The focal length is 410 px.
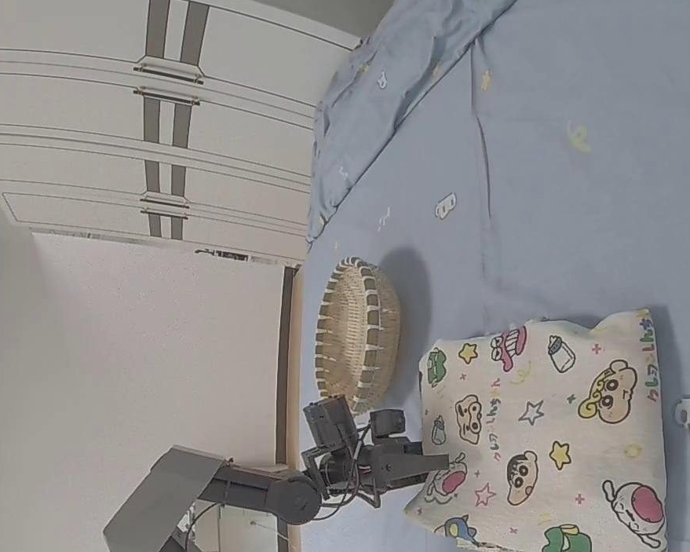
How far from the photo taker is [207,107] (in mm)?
1540

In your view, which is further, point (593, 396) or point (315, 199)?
point (315, 199)

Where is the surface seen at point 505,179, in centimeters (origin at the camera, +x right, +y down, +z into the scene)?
(18.6, -12.2, 46.8)

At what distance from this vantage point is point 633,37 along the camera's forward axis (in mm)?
319

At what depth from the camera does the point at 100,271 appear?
3.165 m

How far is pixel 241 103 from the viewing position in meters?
1.517

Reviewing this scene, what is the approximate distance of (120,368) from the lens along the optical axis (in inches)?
117.36

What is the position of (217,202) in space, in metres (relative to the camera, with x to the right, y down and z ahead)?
(-0.638, -0.369, 2.093)

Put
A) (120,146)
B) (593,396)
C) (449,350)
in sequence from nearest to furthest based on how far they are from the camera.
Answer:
1. (593,396)
2. (449,350)
3. (120,146)

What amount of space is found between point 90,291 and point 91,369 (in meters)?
0.589

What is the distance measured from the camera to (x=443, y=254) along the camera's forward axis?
565 mm

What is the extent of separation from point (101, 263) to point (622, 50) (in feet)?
11.819

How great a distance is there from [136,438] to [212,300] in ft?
3.994

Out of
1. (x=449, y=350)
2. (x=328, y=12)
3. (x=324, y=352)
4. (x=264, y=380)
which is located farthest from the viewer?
(x=264, y=380)

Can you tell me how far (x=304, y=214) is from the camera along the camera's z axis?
2167 mm

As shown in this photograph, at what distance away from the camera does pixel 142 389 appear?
9.798ft

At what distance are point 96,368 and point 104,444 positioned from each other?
1.811 feet

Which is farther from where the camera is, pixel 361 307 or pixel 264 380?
pixel 264 380

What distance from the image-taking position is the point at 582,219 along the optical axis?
34.1 centimetres

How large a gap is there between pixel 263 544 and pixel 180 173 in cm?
265.6

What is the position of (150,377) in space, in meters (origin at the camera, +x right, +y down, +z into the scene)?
(-1.522, 0.702, 3.040)

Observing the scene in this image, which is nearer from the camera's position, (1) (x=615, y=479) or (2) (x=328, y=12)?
(1) (x=615, y=479)

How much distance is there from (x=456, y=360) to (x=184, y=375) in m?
3.120
